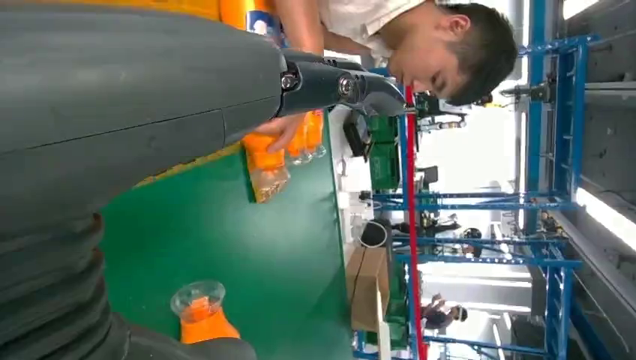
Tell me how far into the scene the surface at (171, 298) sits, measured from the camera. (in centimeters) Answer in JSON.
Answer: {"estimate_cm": 38.6}
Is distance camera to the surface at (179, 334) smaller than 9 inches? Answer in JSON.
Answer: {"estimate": false}
